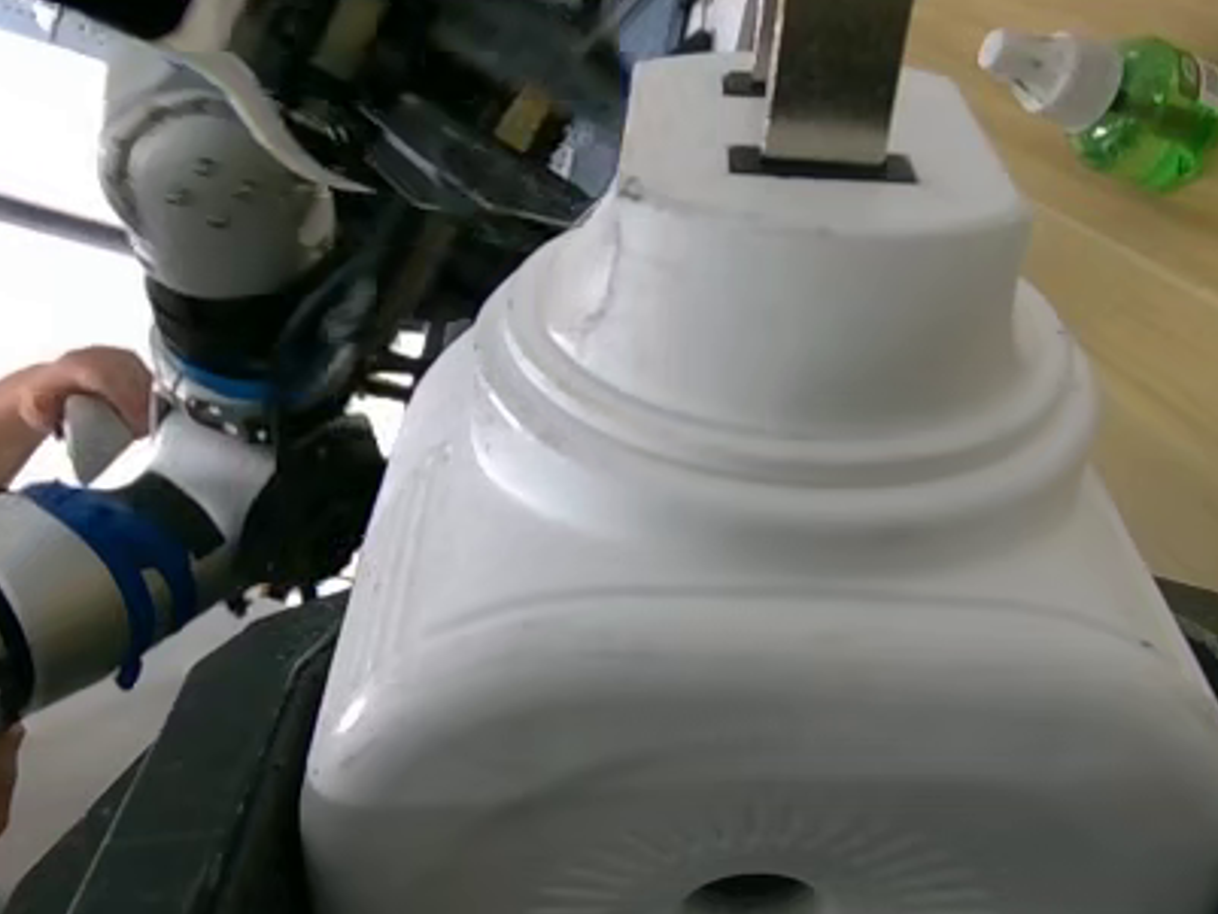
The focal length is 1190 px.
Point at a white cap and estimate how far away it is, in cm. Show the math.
Pixel: (1061, 77)
Endpoints: (980, 61), (1116, 93)
Span in the image = sqrt((1116 - 980)^2 + (93 - 61)^2) = 140 px
Real span ≈ 4.5 cm
Distance from the camera = focal length * real span / span in the image = 1190 * 4.5 / 140 = 38.2 cm
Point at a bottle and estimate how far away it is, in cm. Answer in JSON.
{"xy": [1143, 107], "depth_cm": 37.7}
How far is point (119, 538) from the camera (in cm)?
35.1
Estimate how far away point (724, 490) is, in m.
0.06
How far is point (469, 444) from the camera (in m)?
0.07
